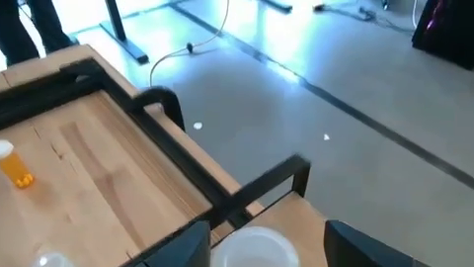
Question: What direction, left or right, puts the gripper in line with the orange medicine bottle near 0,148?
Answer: left

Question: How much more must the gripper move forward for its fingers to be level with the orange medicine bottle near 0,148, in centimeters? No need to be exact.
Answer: approximately 25cm

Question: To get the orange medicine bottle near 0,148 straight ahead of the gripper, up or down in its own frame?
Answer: down

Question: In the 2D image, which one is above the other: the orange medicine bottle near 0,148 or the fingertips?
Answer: the orange medicine bottle near 0,148

